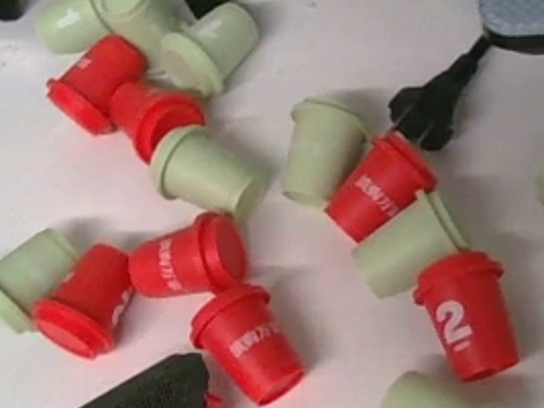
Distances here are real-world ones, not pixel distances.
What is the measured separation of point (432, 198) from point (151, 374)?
19.7cm

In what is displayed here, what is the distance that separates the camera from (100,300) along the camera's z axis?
0.342 meters

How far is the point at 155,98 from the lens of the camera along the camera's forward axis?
1.238 ft

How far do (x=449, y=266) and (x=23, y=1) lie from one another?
0.312 metres

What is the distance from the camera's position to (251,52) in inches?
16.41

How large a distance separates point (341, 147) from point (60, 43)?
17.7 cm

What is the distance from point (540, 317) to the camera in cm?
30.3

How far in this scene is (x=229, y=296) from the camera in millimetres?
315

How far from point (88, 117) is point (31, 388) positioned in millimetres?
129

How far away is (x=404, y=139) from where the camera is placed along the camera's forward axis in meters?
0.339

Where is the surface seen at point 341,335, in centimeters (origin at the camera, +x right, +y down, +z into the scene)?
(2.9, 5.4, 32.6)

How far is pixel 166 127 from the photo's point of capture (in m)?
0.378

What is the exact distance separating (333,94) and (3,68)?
192 millimetres

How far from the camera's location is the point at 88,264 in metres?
0.351

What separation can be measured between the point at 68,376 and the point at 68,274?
0.045 metres

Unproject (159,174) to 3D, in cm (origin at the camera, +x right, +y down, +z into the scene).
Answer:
(-4.7, -1.2, 36.1)

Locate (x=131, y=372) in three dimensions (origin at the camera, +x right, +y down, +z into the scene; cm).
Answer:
(-5.9, 7.2, 35.0)

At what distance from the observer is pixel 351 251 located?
343mm
